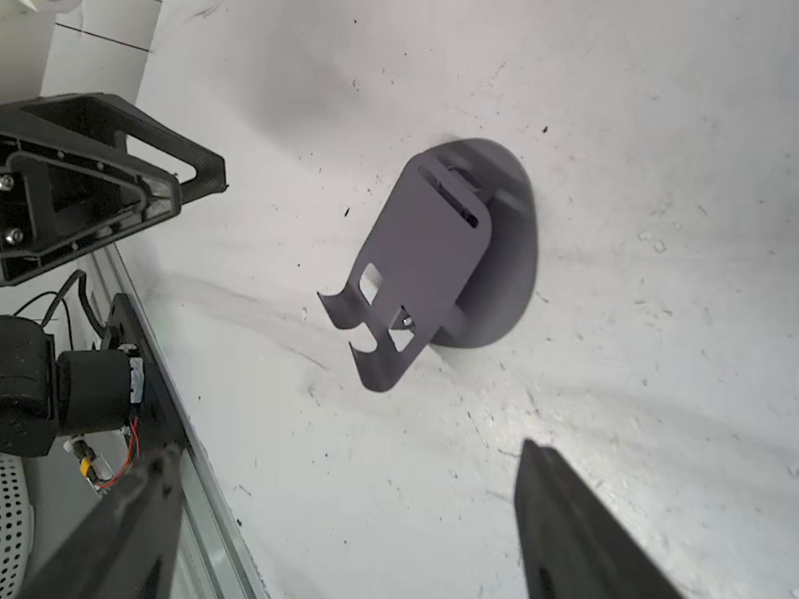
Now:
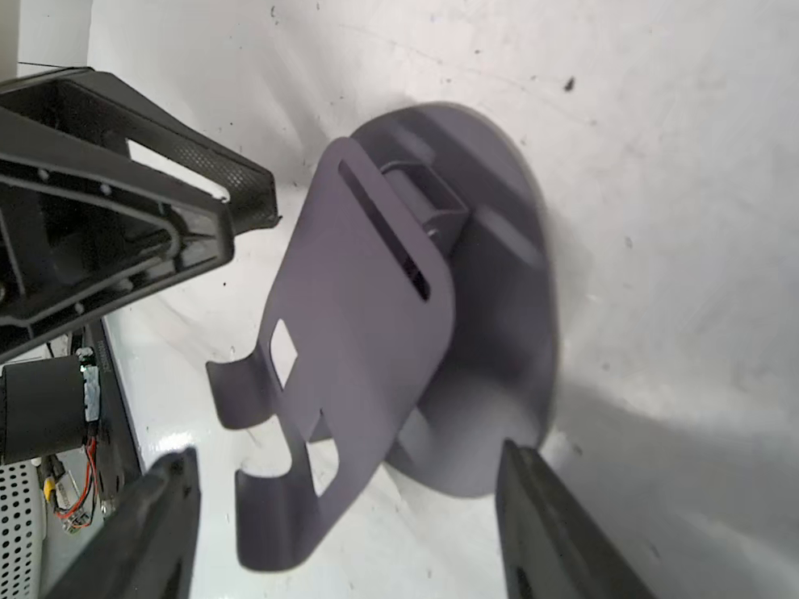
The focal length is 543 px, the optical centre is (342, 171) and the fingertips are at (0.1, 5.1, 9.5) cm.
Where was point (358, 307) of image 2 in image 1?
[429, 240]
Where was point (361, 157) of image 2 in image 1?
[435, 163]
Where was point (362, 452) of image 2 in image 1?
[429, 322]
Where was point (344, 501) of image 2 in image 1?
[414, 354]
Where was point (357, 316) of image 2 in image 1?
[429, 245]
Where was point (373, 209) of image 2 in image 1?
[441, 188]
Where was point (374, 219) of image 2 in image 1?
[441, 193]
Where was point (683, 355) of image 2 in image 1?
[593, 244]
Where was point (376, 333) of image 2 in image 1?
[440, 253]
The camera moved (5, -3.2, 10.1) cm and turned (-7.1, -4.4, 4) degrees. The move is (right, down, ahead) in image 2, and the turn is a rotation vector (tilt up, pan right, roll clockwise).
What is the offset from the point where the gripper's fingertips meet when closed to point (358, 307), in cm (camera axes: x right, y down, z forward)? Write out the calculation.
Match in image 1: (429, 240)
Lens distortion: small
Without the rotation = (429, 240) rotated by (7.1, 4.4, -4) degrees = (474, 165)
Parallax in y = 165 - 307 = -142 px
Pixels from centre = 165 - 171 = -6 px
Depth = (focal length * move down - pixels from centre * move ahead) / parallax = (543 * (-3.2) - (-6) * 10.1) / (-142) = (-1737.6 - (-60.6)) / (-142) = -1677 / (-142) = 11.8 cm
Right of the camera: about 0.3 cm
Down from the camera: about 2.8 cm
Offset = (right, down, depth) - fingertips = (0.3, 2.8, 11.8) - (0.1, 5.1, 9.5) = (0.2, -2.3, 2.3) cm
Would closing now pinch that exact spot? no
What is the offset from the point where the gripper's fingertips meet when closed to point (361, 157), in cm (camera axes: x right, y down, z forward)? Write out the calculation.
Match in image 1: (435, 163)
Lens distortion: small
Without the rotation = (435, 163) rotated by (7.1, 4.4, -4) degrees = (477, 86)
Parallax in x = 477 - 361 = 116 px
Pixels from centre = 477 - 342 = 135 px
Depth = (focal length * move right - pixels from centre * move ahead) / parallax = (543 * 5 - 135 * 10.1) / 116 = (2715 - 1363.5) / 116 = 1351.5 / 116 = 11.7 cm
Right of the camera = (x - centre x) * depth / focal length = (361 - 342) * 11.7 / 543 = 0.4 cm
Down from the camera = (y - centre y) * depth / focal length = (157 - 171) * 11.7 / 543 = -0.3 cm
Offset = (right, down, depth) - fingertips = (0.4, -0.3, 11.7) - (0.1, 5.1, 9.5) = (0.3, -5.4, 2.2) cm
Would closing now pinch that exact spot? no
